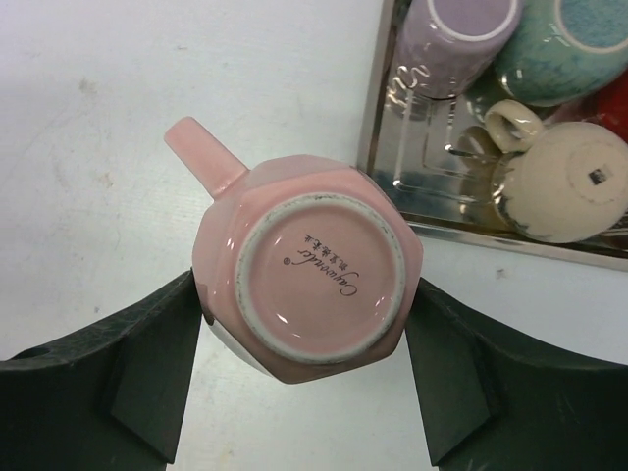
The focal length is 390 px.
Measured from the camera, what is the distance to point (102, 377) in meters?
0.073

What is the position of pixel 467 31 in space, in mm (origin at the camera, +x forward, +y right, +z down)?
(296, 120, -157)

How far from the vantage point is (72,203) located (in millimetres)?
379

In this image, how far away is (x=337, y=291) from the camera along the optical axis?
10.9 cm

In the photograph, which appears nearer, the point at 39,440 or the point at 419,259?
the point at 39,440

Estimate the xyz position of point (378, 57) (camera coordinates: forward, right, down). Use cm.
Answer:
(38.1, 6.6, -17.5)

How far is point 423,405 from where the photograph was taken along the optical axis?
0.121 meters

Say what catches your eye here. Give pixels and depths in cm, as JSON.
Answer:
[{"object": "cream mug", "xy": [569, 181], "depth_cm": 28.7}, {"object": "metal tray", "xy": [417, 191], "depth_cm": 37.8}, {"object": "pink faceted mug", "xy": [309, 270], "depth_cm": 10.8}, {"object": "teal mug", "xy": [579, 40], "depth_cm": 29.7}, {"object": "lilac mug", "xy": [451, 29], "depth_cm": 29.6}]

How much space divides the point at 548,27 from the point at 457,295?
0.781 ft

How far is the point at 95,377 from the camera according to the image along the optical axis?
0.071 meters

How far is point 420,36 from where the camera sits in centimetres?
31.6

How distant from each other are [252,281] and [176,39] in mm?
371

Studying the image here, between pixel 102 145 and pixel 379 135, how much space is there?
27.5cm

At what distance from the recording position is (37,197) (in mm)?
380

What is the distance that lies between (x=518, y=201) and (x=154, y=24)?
386mm

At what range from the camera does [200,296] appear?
0.121 meters

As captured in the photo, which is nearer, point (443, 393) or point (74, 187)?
point (443, 393)

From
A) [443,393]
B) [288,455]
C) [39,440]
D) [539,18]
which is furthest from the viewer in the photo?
[288,455]
